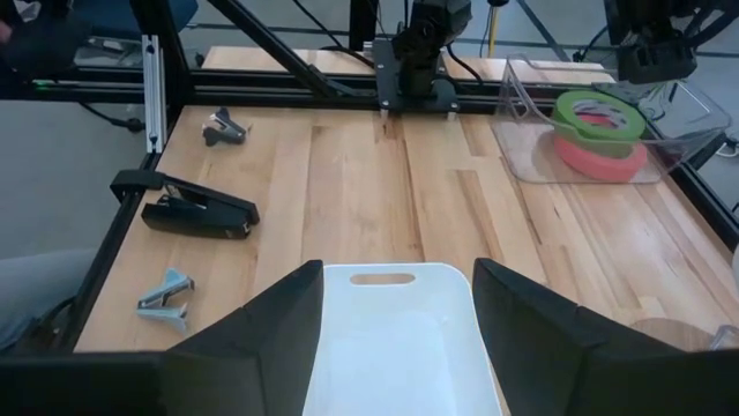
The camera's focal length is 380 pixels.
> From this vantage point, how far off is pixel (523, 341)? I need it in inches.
Roughly 3.1 inches from the viewpoint.
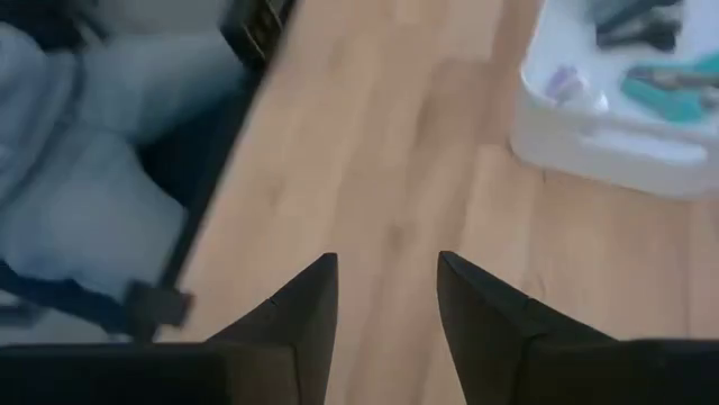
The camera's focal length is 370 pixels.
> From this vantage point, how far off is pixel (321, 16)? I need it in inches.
Roughly 13.7 inches from the viewpoint.
